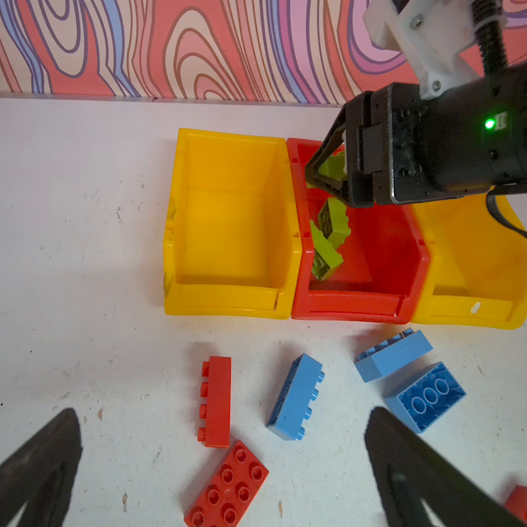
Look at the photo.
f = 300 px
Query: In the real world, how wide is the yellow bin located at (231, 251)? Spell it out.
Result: twelve centimetres
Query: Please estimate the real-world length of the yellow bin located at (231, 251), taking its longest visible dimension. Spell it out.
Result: eighteen centimetres
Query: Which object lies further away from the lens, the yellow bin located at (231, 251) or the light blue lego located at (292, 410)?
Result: the yellow bin
